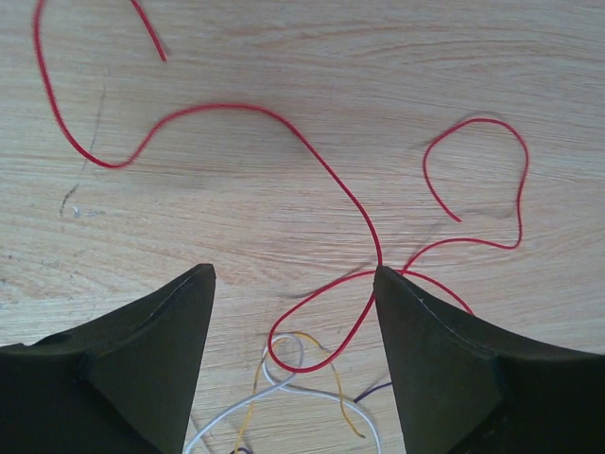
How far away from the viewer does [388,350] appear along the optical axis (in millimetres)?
129

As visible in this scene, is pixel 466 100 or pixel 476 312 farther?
pixel 476 312

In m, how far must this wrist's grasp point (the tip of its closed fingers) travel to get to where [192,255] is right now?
0.068

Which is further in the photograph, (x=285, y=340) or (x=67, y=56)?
(x=285, y=340)

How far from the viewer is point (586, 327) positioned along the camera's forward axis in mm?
303

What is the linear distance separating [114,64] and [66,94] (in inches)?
0.94

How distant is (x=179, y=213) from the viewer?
0.185 meters

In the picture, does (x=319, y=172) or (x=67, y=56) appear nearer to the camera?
(x=67, y=56)

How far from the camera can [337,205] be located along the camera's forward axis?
8.23 inches

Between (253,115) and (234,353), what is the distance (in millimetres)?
132

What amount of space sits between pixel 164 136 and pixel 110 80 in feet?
0.104

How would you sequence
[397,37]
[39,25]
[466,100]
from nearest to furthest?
[39,25], [397,37], [466,100]

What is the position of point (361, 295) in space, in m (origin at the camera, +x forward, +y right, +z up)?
(0.229, 0.035, -0.041)

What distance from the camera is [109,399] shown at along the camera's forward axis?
0.221ft

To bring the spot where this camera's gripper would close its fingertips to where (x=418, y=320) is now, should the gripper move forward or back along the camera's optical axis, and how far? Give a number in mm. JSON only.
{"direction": "back", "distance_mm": 51}

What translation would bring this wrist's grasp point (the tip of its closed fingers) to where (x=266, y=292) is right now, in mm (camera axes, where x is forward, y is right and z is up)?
(61, -16, -18)

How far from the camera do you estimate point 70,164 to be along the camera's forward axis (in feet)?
0.542

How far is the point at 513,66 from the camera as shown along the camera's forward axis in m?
0.219

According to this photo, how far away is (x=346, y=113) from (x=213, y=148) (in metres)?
0.072

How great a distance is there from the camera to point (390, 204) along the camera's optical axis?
219mm

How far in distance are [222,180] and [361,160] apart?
7.7cm

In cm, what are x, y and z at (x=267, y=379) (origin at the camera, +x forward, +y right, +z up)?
(22.5, -2.2, -9.1)

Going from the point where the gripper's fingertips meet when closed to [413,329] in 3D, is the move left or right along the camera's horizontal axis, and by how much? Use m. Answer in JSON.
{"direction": "right", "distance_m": 0.036}

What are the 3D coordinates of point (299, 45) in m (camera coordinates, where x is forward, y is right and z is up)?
(0.181, -0.003, 0.090)

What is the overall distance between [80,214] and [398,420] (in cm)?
24.4

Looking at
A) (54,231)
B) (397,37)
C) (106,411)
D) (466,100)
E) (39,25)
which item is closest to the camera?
(106,411)

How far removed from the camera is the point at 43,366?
1.97 inches
